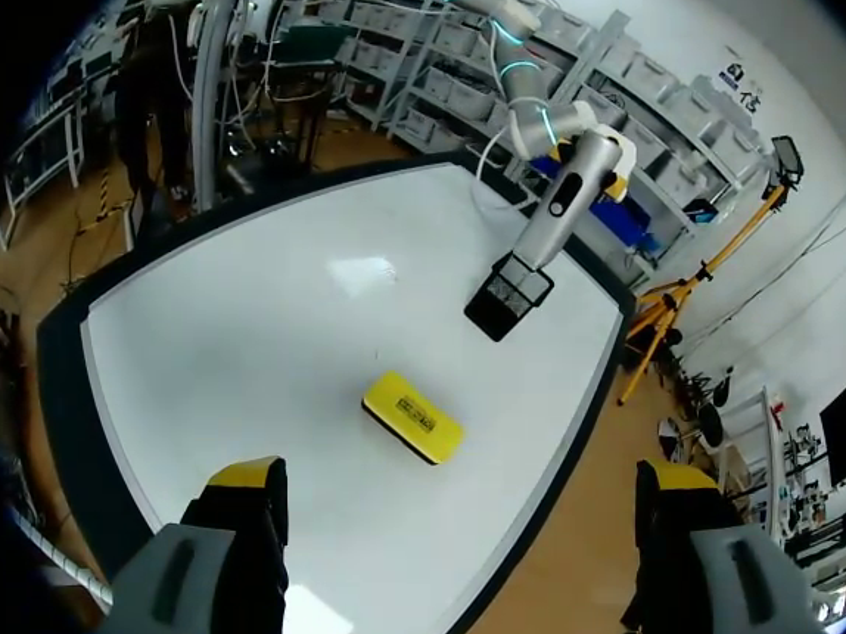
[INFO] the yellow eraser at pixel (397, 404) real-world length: 108 mm.
